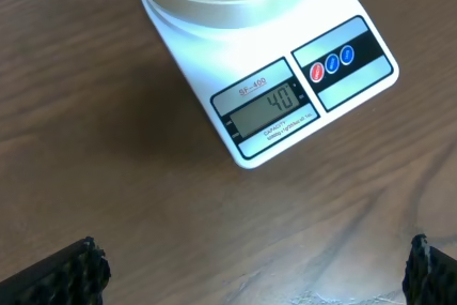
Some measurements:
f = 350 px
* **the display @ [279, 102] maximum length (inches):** 2.1
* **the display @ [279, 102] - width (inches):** 0.8
